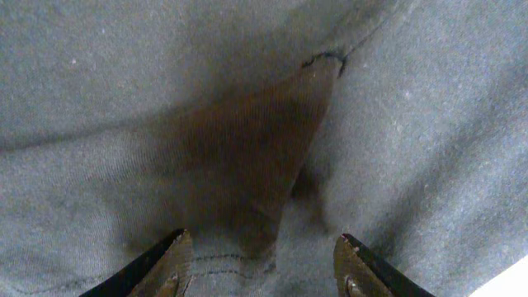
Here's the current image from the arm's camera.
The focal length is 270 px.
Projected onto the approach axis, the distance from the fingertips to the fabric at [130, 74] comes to 26 mm.
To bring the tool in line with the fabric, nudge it left.
